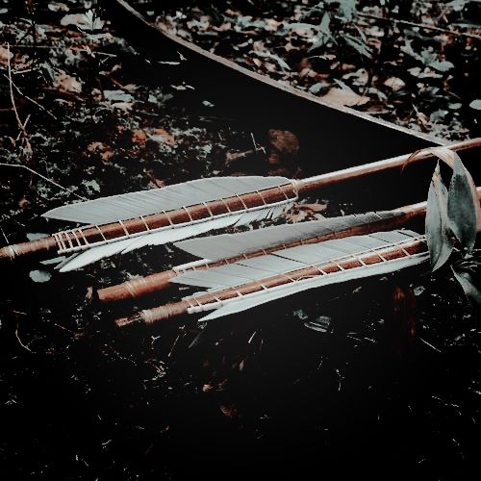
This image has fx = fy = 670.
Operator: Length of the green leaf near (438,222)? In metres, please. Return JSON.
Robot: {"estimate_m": 0.054}
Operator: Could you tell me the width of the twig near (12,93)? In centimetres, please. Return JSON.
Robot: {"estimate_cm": 0.2}
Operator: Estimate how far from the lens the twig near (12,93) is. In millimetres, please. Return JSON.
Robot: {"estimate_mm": 458}
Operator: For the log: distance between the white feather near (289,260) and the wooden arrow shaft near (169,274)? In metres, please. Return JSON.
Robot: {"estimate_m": 0.063}
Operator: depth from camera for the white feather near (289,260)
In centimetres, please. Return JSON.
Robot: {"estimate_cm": 35.4}
